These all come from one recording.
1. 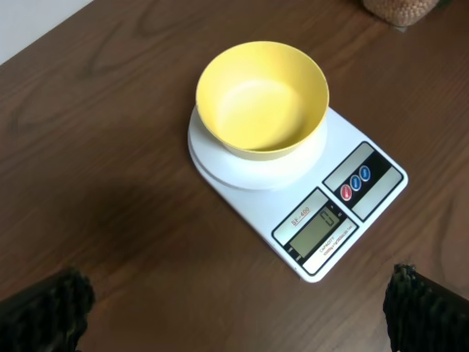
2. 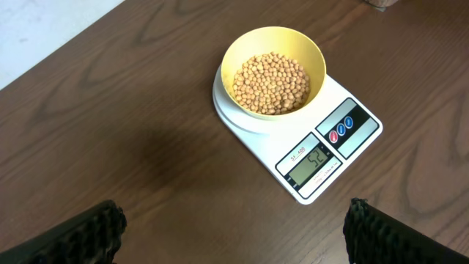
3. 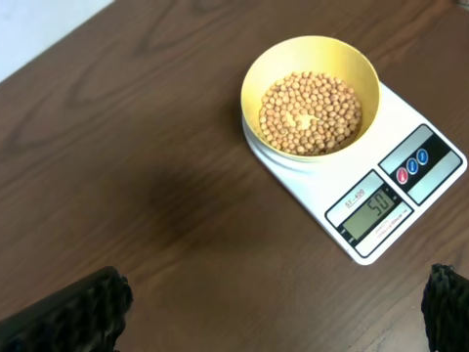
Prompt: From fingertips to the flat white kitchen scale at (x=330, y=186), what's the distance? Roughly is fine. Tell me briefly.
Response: About 22 centimeters.

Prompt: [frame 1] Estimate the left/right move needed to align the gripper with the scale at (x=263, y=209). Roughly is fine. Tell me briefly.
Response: Looks like 2 centimeters to the right.

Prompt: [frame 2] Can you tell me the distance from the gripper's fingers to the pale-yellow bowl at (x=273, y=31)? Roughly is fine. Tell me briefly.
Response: That's about 26 centimeters.

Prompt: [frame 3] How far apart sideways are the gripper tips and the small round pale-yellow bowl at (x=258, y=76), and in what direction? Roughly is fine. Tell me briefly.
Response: Probably 2 centimeters to the left.

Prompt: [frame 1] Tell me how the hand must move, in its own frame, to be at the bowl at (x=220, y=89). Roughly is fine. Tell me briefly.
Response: Travel 2 centimeters to the left, 1 centimeter up and 26 centimeters forward.

